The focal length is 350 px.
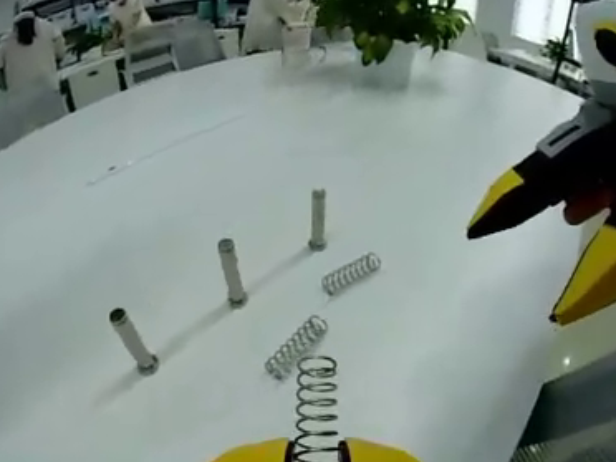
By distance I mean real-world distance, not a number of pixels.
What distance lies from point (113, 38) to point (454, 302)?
374.5 cm

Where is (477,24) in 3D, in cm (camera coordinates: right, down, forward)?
(250.4, -329.7, 424.8)

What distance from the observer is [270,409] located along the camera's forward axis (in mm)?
197

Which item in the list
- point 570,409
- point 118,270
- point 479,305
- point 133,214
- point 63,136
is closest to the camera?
point 570,409

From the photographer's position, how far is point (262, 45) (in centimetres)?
142.6

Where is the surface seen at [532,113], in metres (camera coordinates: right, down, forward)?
(0.602, -0.347, 0.781)

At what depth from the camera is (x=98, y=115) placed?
2.503ft

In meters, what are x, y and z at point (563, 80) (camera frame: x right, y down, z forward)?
(2.105, -1.378, 2.182)

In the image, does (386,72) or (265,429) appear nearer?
(265,429)

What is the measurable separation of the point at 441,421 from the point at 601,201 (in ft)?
0.567

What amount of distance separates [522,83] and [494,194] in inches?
54.99

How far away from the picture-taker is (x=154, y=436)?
0.178 m

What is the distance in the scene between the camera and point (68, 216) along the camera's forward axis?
1.255 feet

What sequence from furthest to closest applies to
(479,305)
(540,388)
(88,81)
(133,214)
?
(88,81) > (133,214) > (479,305) > (540,388)

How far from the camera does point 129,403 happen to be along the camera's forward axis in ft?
0.640

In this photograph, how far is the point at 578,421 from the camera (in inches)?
6.12

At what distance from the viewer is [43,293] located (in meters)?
0.276

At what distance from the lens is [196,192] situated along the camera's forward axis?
0.403 metres

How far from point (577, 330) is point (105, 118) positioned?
1.863 m

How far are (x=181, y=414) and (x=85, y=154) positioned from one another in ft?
1.820

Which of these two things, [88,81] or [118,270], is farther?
[88,81]

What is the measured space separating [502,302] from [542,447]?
0.427 ft

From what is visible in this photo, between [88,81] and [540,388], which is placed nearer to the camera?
[540,388]
